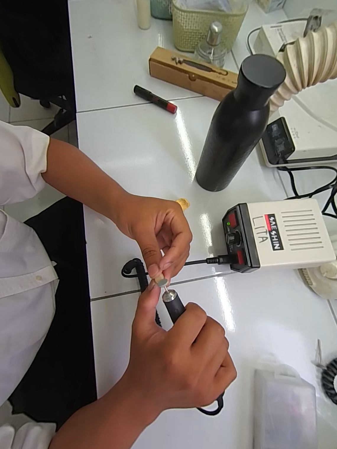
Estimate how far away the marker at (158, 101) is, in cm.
44.0
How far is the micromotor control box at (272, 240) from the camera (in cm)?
31.4
